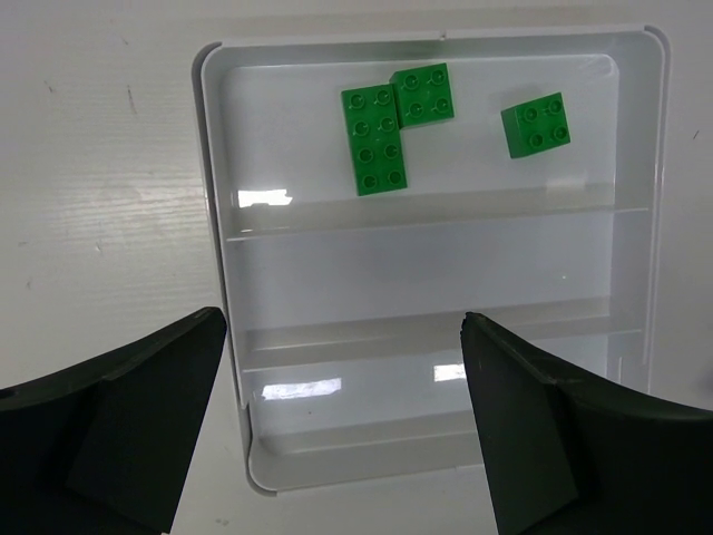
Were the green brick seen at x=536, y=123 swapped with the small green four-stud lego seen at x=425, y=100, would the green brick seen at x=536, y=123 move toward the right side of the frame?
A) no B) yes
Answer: A
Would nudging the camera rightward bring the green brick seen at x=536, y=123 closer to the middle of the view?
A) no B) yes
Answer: B
